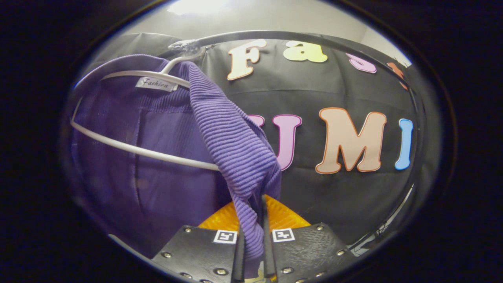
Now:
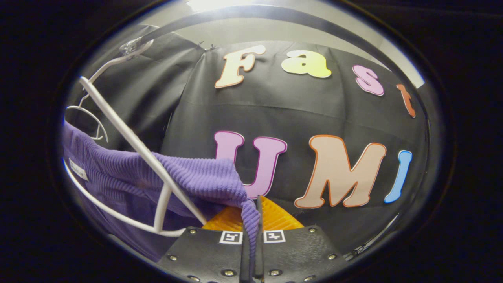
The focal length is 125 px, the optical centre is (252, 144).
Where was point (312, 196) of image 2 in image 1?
[329, 161]
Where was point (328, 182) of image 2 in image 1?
[341, 147]
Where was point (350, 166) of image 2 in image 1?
[357, 132]
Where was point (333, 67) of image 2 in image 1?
[328, 52]
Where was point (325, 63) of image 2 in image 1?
[320, 50]
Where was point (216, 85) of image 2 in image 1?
[229, 78]
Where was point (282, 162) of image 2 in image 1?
[300, 134]
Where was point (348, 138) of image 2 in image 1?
[351, 109]
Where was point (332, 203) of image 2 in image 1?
[348, 168]
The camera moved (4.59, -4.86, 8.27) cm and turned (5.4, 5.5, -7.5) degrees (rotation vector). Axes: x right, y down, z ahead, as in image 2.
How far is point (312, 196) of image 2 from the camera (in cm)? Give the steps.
Match in image 1: (329, 161)
Lens distortion: too large to triangulate
Estimated depth ≈ 36.7 cm
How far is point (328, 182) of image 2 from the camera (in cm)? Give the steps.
Match in image 1: (341, 147)
Lens distortion: too large to triangulate
Estimated depth ≈ 34.9 cm
